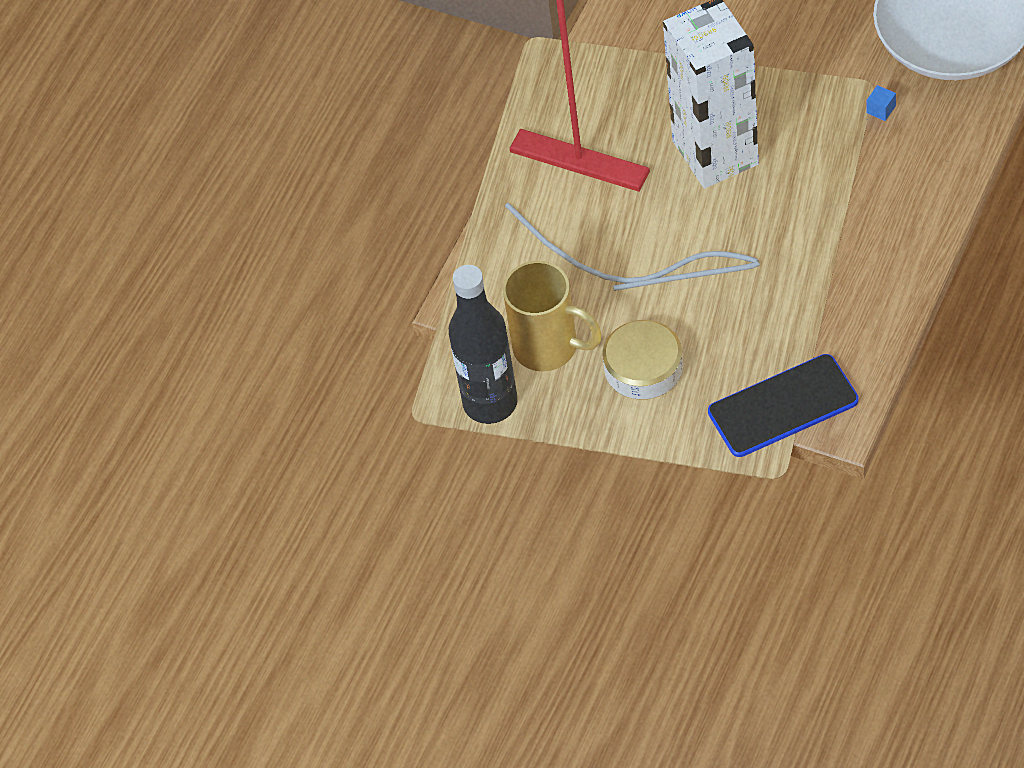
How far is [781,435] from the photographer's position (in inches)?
126.32

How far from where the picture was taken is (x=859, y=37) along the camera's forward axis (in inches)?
137.98

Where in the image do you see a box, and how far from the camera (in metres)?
[711, 92], 3.272 metres

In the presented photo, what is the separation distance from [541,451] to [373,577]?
28.5 centimetres

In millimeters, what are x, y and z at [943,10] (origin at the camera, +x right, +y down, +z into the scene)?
(497, -431, 3510)

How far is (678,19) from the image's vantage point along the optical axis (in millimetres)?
3267

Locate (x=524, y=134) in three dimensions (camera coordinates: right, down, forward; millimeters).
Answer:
(14, -283, 3455)

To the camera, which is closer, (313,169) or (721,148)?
(721,148)

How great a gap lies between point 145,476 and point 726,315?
1073mm

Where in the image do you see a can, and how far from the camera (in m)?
[642, 359], 3.245 m

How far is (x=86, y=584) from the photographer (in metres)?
3.992

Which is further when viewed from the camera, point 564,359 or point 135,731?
point 135,731

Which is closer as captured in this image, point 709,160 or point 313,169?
point 709,160

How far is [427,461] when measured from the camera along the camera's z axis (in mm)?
4047

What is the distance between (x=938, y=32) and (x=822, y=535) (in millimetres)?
746

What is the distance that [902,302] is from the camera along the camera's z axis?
3298mm

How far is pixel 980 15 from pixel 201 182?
1299 millimetres

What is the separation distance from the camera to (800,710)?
12.450 ft

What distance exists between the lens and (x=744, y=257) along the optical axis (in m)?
3.341
